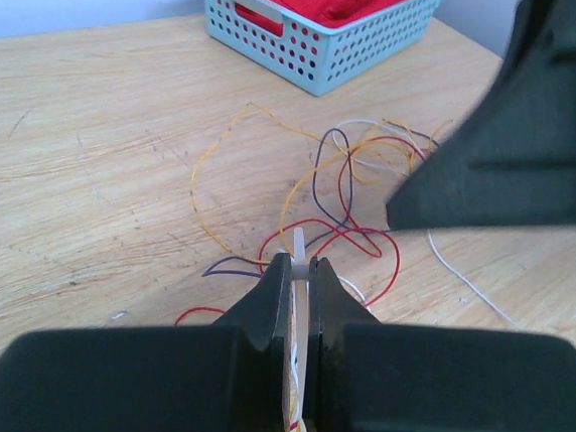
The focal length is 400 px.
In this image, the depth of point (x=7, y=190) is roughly 31.6 centimetres.
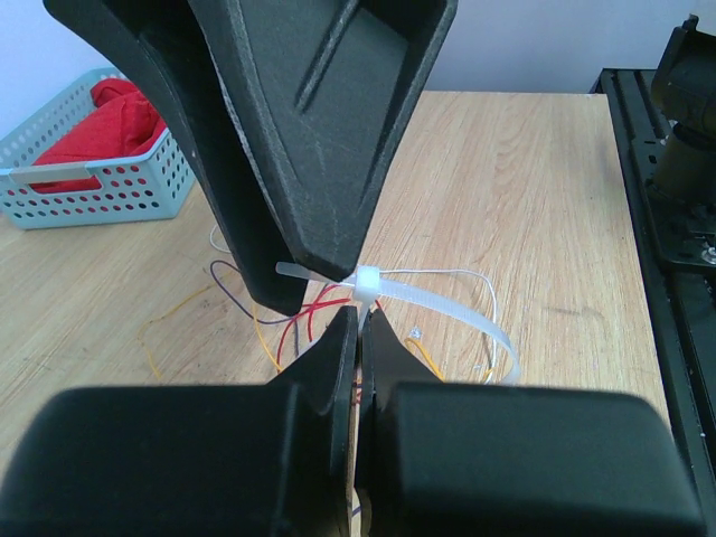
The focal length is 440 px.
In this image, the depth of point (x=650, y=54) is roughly 61.0 centimetres.
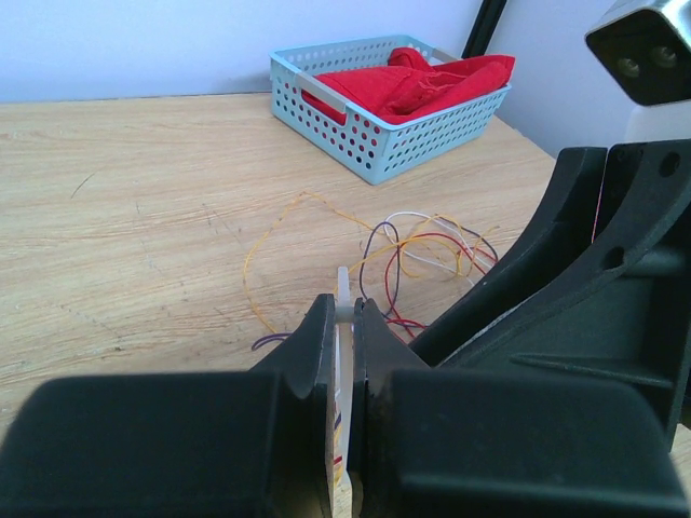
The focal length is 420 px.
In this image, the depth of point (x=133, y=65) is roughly 53.8 centimetres.
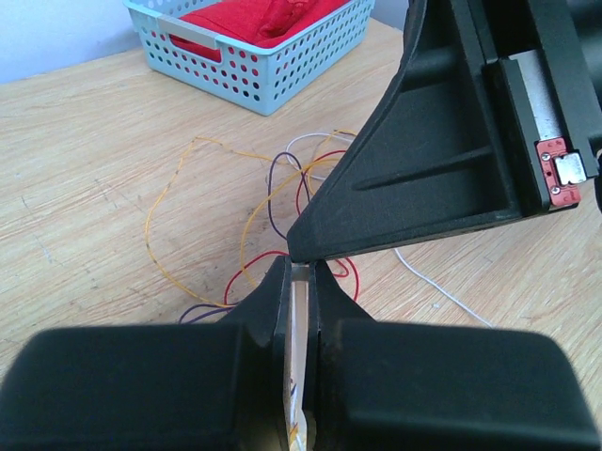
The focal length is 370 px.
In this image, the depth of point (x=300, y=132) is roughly 41.6 centimetres.
